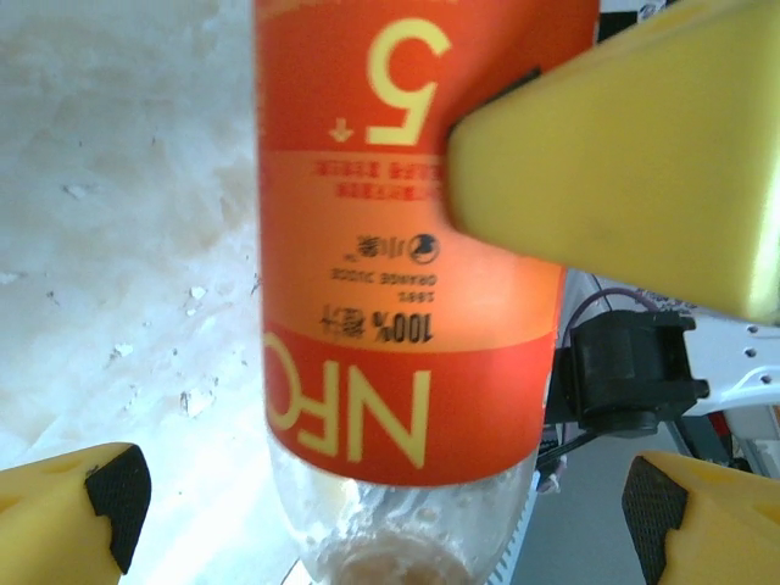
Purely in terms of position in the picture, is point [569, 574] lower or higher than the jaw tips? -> lower
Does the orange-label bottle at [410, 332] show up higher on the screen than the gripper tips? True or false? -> true
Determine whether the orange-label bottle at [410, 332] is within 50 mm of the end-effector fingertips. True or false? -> true
